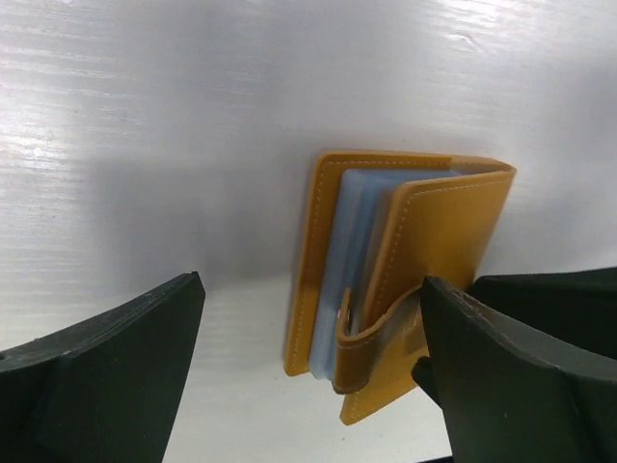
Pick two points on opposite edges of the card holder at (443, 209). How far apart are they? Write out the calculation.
Actual size ≈ 10.3 cm
Edges: (372, 413), (417, 154)
Size in the image = √((417 - 372)² + (413 - 154)²) = 263 px
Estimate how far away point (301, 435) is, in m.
0.22
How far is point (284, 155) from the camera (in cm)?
14.7
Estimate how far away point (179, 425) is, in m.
0.19
